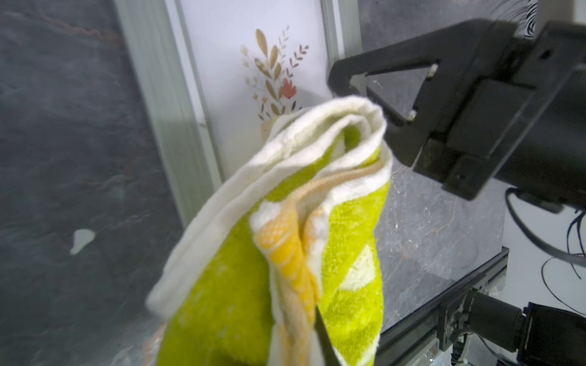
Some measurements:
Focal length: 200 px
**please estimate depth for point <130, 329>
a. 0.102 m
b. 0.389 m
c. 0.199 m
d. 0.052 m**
a. 0.102 m

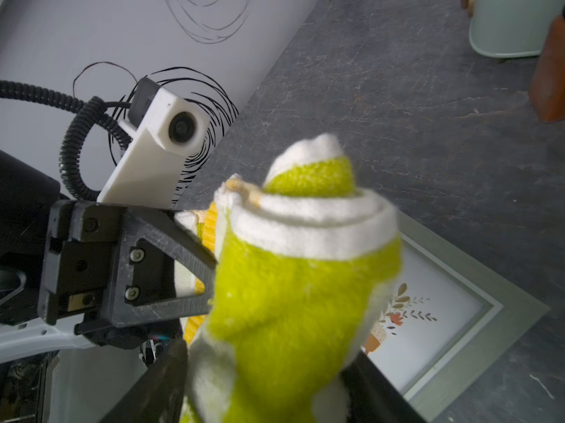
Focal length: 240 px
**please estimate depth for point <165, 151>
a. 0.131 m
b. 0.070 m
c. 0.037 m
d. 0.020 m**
a. 0.131 m

